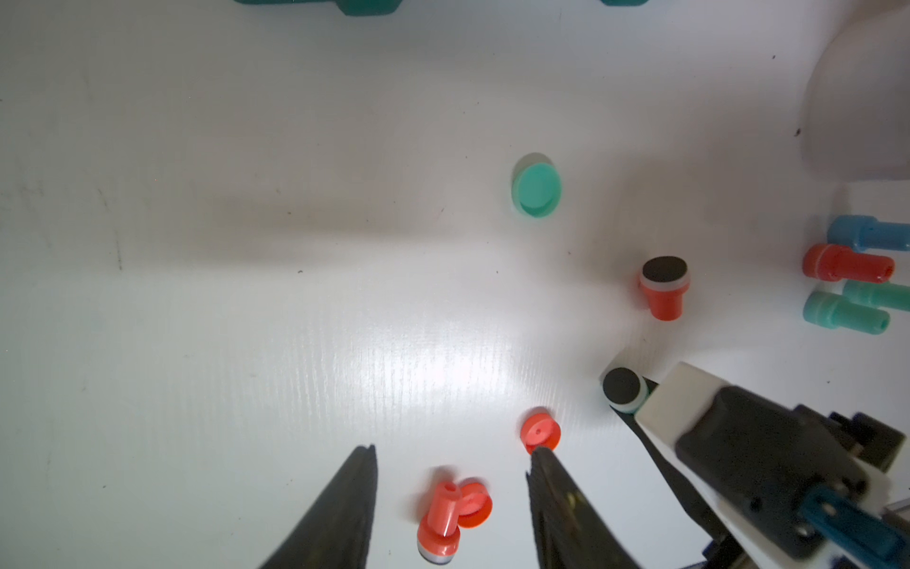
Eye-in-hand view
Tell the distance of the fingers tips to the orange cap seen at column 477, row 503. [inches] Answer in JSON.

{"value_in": 5.6}

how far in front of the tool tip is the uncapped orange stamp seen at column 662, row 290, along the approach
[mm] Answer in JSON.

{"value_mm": 106}

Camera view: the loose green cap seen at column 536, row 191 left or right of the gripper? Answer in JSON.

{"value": "right"}

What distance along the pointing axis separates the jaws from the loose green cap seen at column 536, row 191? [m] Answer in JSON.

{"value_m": 0.113}

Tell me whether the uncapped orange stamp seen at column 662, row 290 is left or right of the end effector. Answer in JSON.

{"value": "right"}

